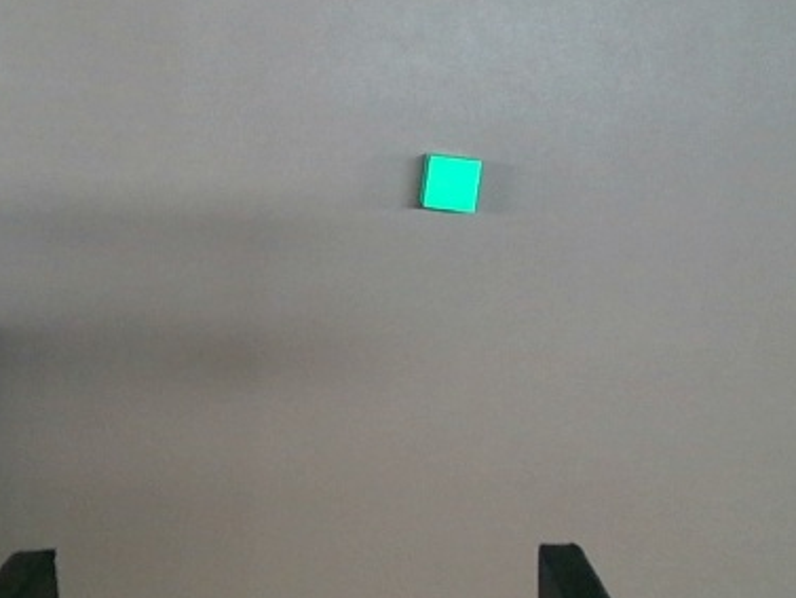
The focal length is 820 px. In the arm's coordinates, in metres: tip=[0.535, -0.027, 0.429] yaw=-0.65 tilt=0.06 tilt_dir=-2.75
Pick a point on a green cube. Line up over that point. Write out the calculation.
Green cube: pixel (448, 187)
Going straight down, the gripper lands at: (350, 245)
Offset right in the image ≈ 0.068 m
Offset up in the image ≈ 0.044 m
Image right, in the arm's axes = (cos(yaw), sin(yaw)) = (cos(-0.65), sin(-0.65)) = (0.796, -0.605)
Image up, in the arm's axes = (-sin(yaw), cos(yaw)) = (0.605, 0.796)
Move = offset right × image right + offset up × image up = 0.068 × (0.796, -0.605) + 0.044 × (0.605, 0.796) = (0.081, -0.006) m
New position = tip + move = (0.535, -0.027) + (0.081, -0.006) = (0.616, -0.033) m
Length of the move = √(0.081² + (-0.006)²) = 0.081 m
Already lined up (within 0.02 m)? 0.081 ≥ 0.02, so no
